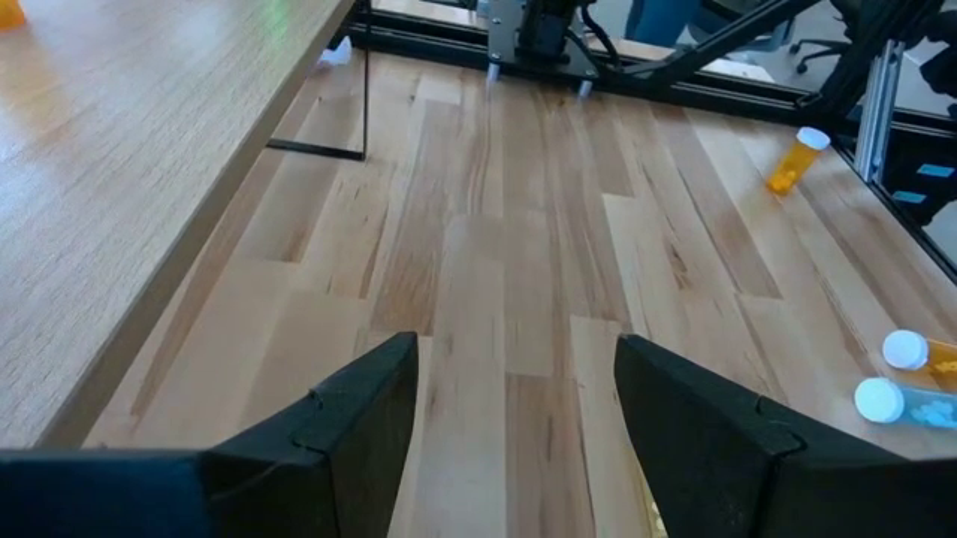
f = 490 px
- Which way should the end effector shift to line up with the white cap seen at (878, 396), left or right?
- right
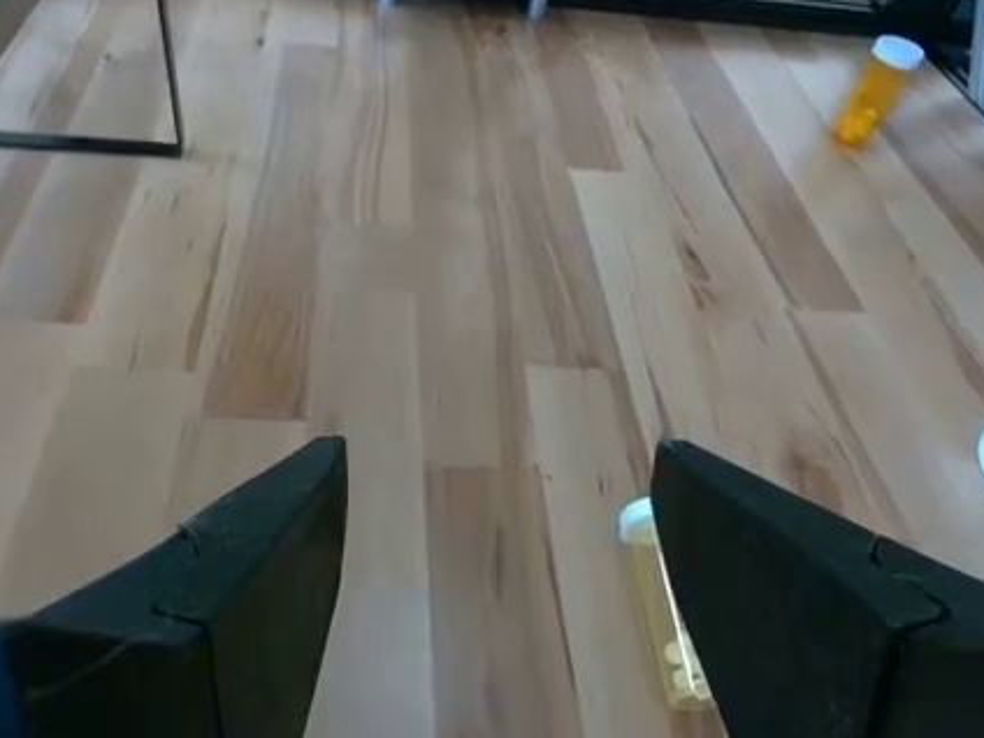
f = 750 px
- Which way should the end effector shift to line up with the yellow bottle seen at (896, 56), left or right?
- right
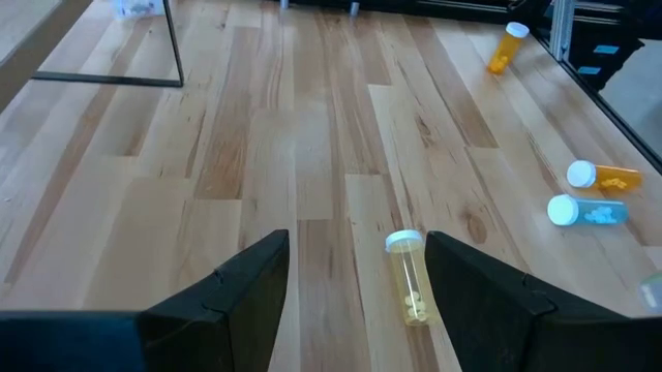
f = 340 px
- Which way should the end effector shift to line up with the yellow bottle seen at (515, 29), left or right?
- right
